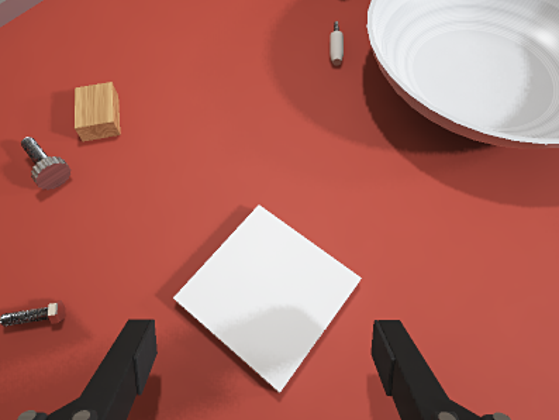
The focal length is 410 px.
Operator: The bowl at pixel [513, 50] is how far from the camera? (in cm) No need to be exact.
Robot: Around 28 centimeters.
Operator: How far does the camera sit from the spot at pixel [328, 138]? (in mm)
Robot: That's 246 millimeters.
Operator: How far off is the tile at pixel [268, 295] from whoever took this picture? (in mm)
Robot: I'd say 194 millimeters.
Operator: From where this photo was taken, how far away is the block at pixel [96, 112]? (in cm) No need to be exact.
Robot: I'd say 24 centimeters.
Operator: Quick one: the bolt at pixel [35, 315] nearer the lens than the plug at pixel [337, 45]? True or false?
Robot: true
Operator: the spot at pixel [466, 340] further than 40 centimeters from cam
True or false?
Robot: false
